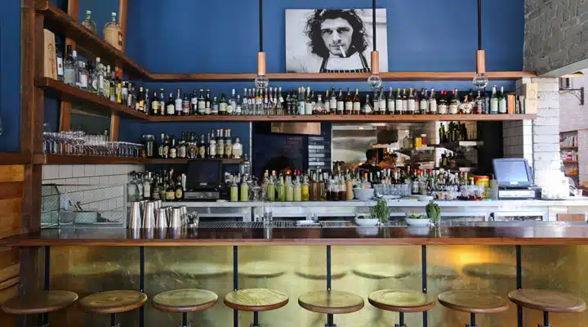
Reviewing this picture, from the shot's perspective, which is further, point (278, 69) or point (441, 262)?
point (278, 69)

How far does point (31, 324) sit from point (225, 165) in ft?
10.2

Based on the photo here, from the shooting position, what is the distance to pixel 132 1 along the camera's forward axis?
5.51 m

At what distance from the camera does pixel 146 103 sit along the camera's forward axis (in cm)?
541

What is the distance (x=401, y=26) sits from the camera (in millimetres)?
5828

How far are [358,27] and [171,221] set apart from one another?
3.75 m

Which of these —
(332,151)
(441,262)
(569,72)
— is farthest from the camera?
(332,151)

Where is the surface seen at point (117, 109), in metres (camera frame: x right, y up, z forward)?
(-1.72, 0.52, 4.31)

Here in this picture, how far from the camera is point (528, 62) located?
18.7 feet

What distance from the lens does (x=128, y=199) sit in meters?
4.87

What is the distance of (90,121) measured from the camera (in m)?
4.18

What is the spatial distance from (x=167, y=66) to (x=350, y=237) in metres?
3.94

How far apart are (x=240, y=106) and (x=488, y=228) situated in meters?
3.32

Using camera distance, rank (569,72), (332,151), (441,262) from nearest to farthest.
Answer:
(441,262), (569,72), (332,151)

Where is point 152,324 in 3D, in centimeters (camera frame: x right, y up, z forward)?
(-102, -116, 319)

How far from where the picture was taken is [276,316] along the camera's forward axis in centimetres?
318

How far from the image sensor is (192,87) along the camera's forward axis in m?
5.73

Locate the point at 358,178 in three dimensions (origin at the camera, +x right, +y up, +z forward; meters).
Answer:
(0.85, -0.20, 5.78)

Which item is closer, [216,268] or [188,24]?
[216,268]

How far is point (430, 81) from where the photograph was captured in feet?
18.9

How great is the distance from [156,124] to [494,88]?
14.1 feet

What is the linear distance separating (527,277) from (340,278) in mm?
1322

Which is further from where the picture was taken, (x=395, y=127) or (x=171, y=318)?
(x=395, y=127)
